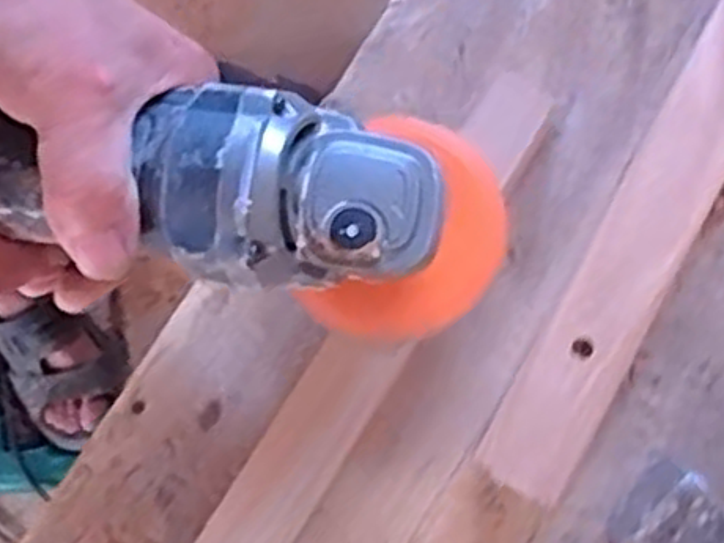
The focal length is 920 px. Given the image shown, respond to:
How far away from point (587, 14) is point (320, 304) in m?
0.194

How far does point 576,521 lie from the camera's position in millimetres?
416

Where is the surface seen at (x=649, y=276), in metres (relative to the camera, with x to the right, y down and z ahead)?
(0.126, 0.003, 0.390)

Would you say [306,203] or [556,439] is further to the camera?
[556,439]

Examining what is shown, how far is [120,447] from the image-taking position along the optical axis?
0.460 meters

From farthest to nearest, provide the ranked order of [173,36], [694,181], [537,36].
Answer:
[537,36]
[694,181]
[173,36]

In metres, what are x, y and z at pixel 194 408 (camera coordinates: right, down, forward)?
(-0.074, 0.062, 0.453)

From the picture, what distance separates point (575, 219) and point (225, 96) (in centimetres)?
18.4

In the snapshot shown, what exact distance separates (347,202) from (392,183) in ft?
0.058

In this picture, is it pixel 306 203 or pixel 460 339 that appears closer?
pixel 306 203

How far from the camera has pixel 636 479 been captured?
1.350ft

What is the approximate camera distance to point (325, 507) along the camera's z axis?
0.438 meters

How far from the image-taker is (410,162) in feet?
1.106

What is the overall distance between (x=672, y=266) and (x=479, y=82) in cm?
13.4

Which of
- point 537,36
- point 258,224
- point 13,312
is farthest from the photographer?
point 13,312

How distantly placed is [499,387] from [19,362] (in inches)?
33.07

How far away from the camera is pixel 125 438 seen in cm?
46.0

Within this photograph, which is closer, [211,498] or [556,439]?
[556,439]

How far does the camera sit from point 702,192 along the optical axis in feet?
1.298

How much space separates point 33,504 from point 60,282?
884 mm

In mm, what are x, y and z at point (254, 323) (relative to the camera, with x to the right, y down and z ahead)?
(-48, 24, 453)

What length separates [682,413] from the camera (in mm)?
412

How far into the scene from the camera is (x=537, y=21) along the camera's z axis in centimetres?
44.4
